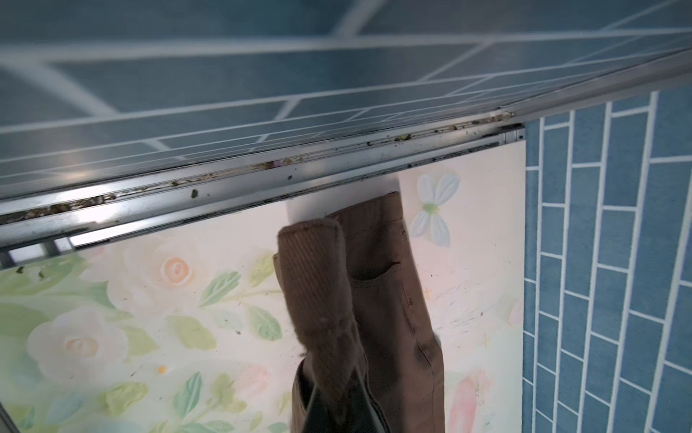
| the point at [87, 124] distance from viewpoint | 8.8 cm |
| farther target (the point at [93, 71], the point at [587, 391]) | the point at [587, 391] |
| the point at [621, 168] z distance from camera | 34.8 cm |
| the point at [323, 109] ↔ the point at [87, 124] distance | 9.8 cm |
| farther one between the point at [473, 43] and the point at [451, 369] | the point at [451, 369] |
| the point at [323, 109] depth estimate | 13.4 cm |
